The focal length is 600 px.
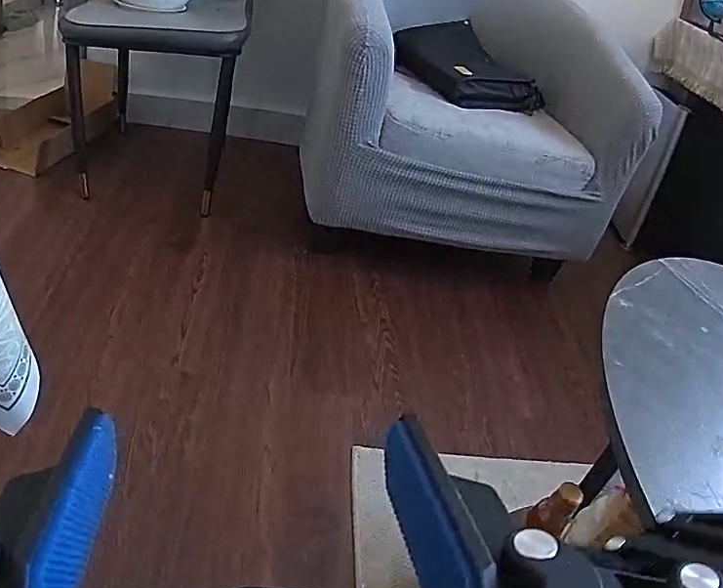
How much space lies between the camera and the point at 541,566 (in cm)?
8.7

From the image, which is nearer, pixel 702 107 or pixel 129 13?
pixel 129 13

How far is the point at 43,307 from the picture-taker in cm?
99.2

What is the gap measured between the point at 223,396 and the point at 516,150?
2.392 ft

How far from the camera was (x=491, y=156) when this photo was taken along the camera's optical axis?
3.754 feet

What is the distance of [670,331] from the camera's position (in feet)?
1.369

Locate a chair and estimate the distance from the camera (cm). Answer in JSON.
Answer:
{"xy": [174, 25], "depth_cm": 111.7}

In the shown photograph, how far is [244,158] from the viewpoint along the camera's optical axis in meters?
1.627

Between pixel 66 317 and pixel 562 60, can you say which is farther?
pixel 562 60

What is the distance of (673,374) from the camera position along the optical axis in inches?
14.79

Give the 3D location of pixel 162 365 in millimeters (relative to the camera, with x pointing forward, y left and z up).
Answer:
(964, 331, -123)

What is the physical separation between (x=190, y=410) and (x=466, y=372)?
0.523 m

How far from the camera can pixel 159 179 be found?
1443 mm

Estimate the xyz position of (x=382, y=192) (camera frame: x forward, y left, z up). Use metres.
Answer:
(1.174, -0.045, 0.197)

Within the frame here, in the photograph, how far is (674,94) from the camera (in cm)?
159.1

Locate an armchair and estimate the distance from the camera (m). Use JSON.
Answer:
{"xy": [466, 113], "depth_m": 1.207}

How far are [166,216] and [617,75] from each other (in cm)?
106.5

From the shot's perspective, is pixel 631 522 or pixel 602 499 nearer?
pixel 631 522

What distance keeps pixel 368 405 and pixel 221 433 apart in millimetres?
256
